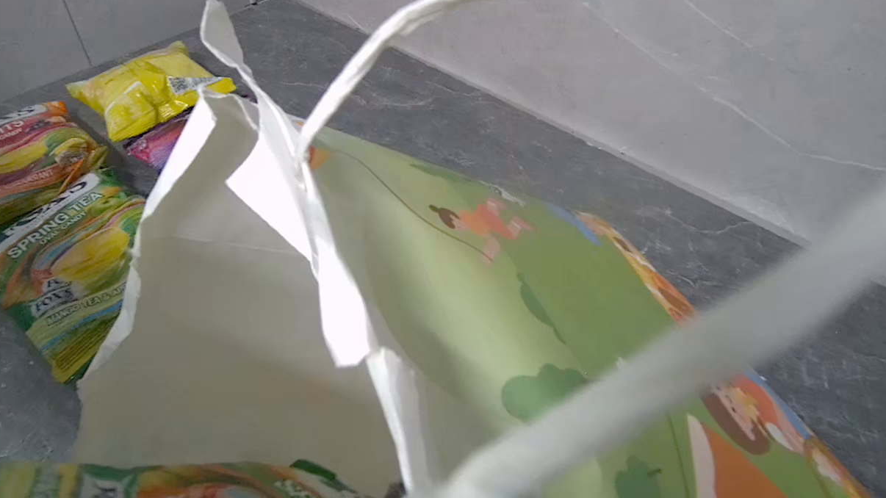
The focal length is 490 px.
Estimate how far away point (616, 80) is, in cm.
51.5
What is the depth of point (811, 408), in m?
0.339
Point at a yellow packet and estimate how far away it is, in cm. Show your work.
Position in the image: (141, 94)
Endpoints: (138, 56), (164, 120)
Apparent span = sqrt((164 - 138)^2 + (120 - 56)^2) = 69 px
Physical span: about 7.0 cm
Depth = focal length * physical span / apparent span = 490 * 7.0 / 69 = 49.7 cm
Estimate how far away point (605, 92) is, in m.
0.529
